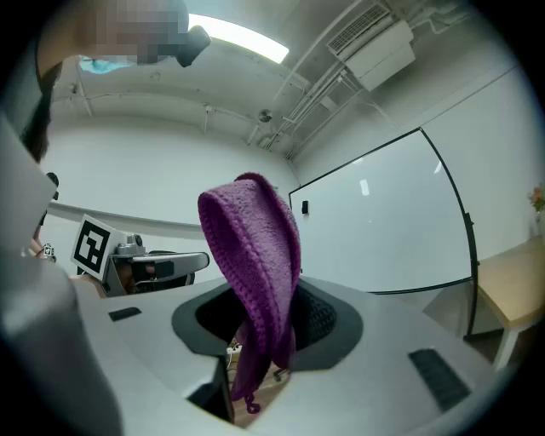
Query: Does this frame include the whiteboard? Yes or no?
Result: yes
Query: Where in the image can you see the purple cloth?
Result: (253,248)
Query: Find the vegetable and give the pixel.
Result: No vegetable in view, so I can't say.
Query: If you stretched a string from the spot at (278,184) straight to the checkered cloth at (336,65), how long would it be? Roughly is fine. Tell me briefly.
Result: This photo doesn't show any checkered cloth.
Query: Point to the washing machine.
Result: I'd need a view that shows the washing machine, and this one doesn't.
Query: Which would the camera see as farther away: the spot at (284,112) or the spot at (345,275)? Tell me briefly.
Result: I think the spot at (284,112).
